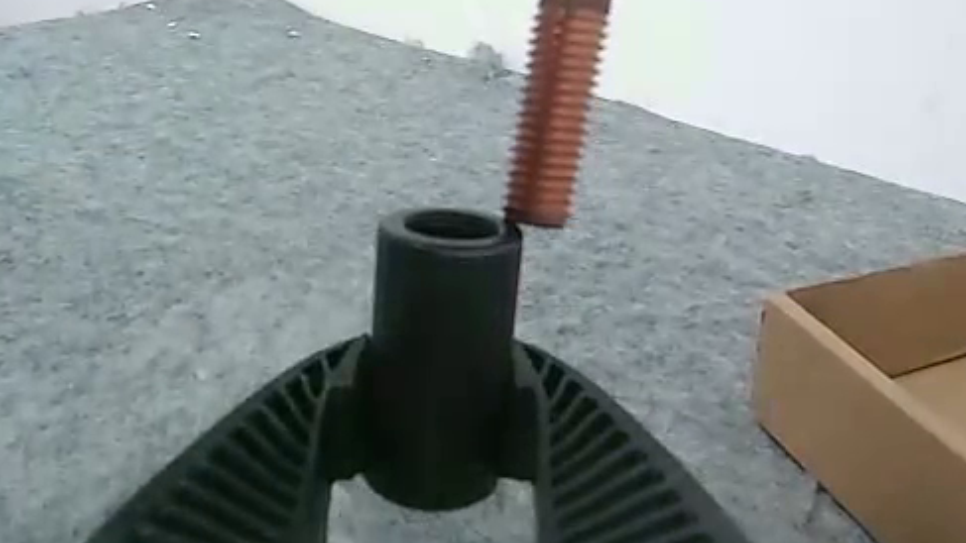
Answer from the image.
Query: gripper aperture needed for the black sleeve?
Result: 0.8 inches.
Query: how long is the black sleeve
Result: 1.5 inches.
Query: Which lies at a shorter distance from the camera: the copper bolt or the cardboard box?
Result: The copper bolt.
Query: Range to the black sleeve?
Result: 4.4 inches.
